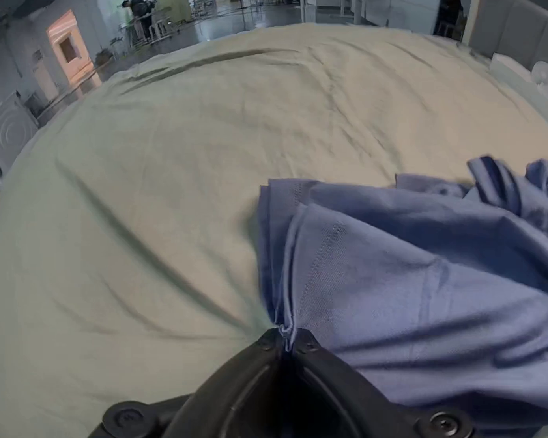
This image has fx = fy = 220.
**Question:** Can you estimate how far the surface at (367, 340) is from the surface at (163, 129)? Answer in m.
**Answer:** 0.267m

**Question:** Distance of the surface at (200, 114) from the lens? Answer in m.
**Answer:** 0.225m

**Question:** Which is closer to where the photo was taken from, the surface at (126, 79) or the surface at (163, 129)?
**Answer:** the surface at (163, 129)

**Question:** Estimate the camera's range to the surface at (380, 292). Answer in m.
**Answer:** 0.107m

